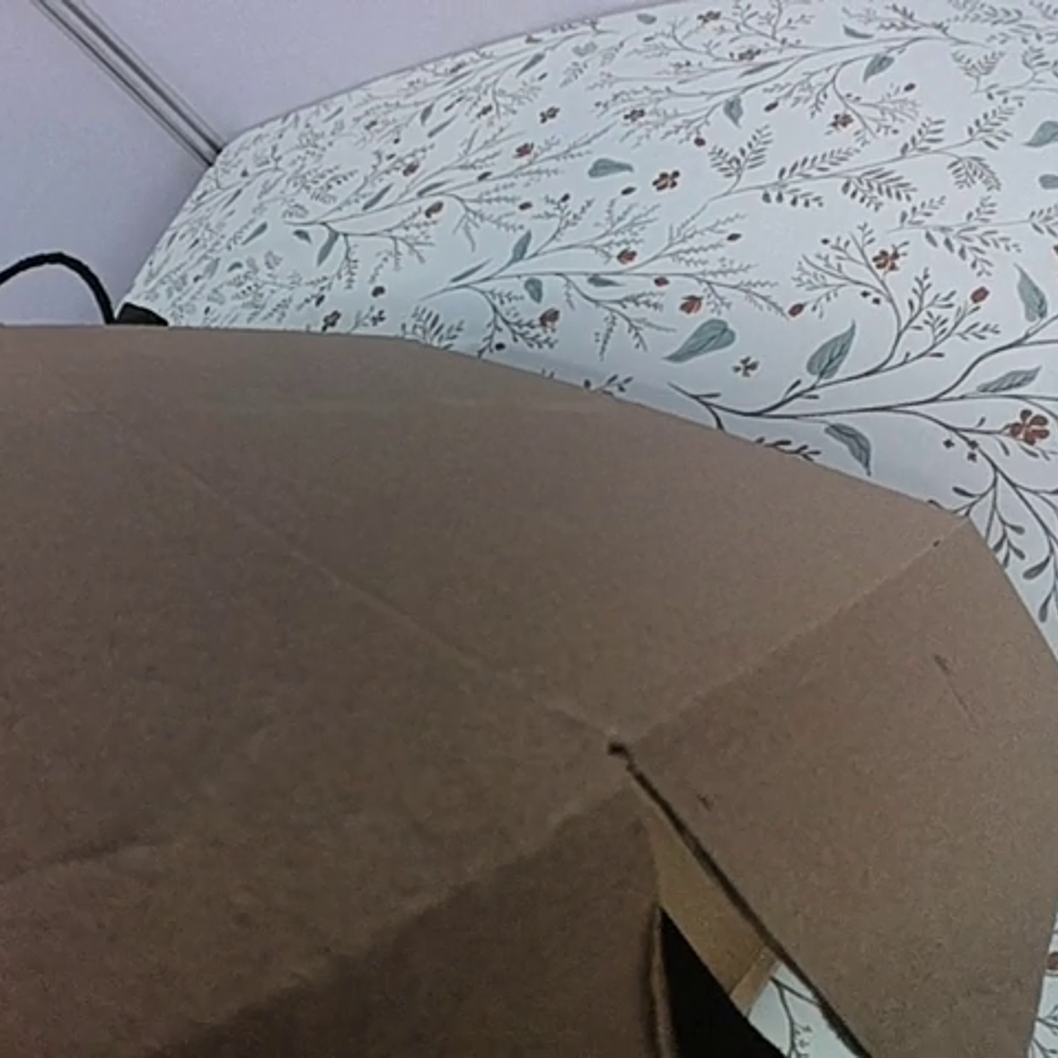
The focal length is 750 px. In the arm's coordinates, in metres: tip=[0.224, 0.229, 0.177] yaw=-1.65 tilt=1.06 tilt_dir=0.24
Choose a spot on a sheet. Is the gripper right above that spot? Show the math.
Sheet: at (860, 236)
Where the gripper would land: (739, 903)
Gap right in the image ~ 0.116 m
Gap up in the image ~ 0.267 m
Image right, in the arm's axes = (cos(yaw), sin(yaw)) = (cos(-1.65), sin(-1.65)) = (-0.079, -0.997)
Image up, in the arm's axes = (-sin(yaw), cos(yaw)) = (0.997, -0.079)
Move = gap right * image right + gap up * image up = 0.116 * (-0.079, -0.997) + 0.267 * (0.997, -0.079) = (0.257, -0.137) m
Target = tip + move = (0.224, 0.229) + (0.257, -0.137) = (0.481, 0.092) m
Distance to move = sqrt(0.257**2 + (-0.137)**2) = 0.291 m
Lined up (within 0.02 m)? 0.291 >= 0.02, so no
